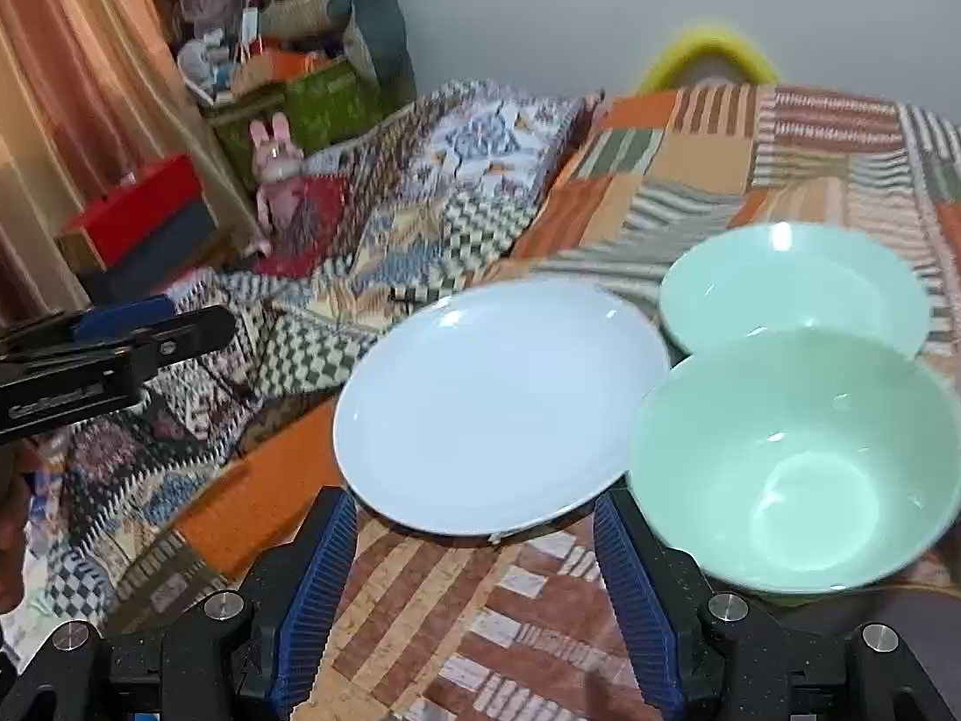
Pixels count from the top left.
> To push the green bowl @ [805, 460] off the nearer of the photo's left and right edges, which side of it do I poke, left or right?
Left
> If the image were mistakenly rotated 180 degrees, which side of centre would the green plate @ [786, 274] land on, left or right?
Left
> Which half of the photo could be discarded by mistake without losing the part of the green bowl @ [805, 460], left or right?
Left
